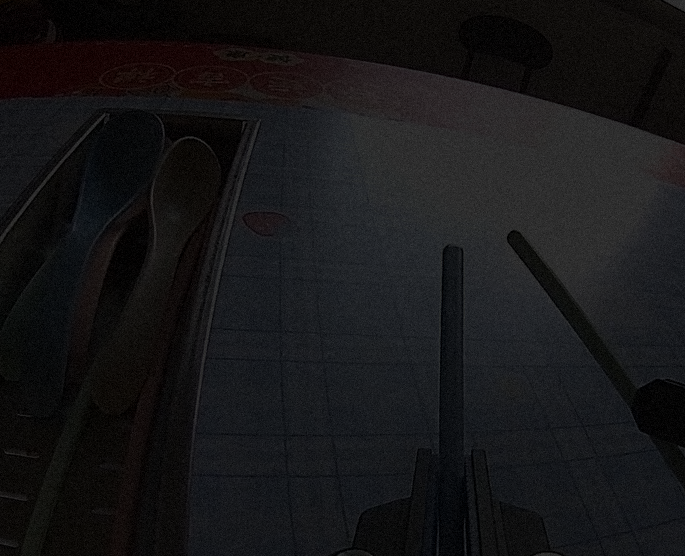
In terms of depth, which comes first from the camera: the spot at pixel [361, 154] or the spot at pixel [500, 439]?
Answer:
The spot at pixel [500, 439].
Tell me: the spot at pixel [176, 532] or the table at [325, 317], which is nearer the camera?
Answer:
The spot at pixel [176, 532].
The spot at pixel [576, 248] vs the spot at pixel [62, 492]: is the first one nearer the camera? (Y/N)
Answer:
N.
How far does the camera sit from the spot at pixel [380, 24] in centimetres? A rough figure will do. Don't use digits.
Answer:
One hundred twenty centimetres.
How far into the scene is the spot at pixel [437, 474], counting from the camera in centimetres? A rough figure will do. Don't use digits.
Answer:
Eleven centimetres.
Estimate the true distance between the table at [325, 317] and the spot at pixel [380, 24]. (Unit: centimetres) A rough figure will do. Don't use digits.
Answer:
One hundred eighteen centimetres.
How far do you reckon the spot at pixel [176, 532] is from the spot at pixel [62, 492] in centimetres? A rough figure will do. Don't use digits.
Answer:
Seven centimetres.
